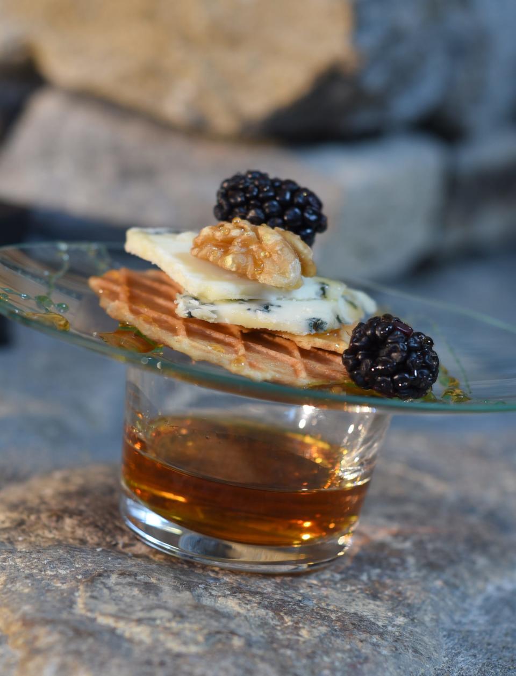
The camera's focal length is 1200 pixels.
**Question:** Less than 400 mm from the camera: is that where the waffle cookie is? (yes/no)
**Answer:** yes

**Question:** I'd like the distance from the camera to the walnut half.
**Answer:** 293 mm

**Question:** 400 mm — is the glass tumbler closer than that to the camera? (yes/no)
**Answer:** yes

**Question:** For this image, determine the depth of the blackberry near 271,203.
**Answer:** 314 mm

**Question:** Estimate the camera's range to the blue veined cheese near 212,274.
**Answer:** 295 mm

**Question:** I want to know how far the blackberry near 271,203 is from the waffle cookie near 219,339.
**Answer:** 50 mm

